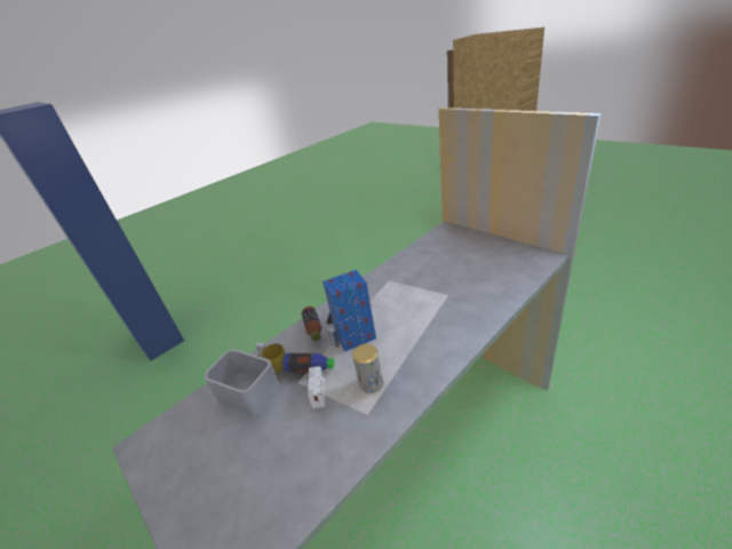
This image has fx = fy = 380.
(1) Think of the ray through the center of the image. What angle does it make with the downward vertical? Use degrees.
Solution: 56°
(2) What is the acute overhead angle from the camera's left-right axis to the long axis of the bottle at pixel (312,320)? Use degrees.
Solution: 72°
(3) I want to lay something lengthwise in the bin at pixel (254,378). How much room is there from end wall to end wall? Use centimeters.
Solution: 14.8 cm
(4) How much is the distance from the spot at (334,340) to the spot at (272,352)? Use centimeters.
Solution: 18.8 cm
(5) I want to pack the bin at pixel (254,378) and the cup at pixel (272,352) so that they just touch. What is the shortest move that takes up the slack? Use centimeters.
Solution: 1.8 cm
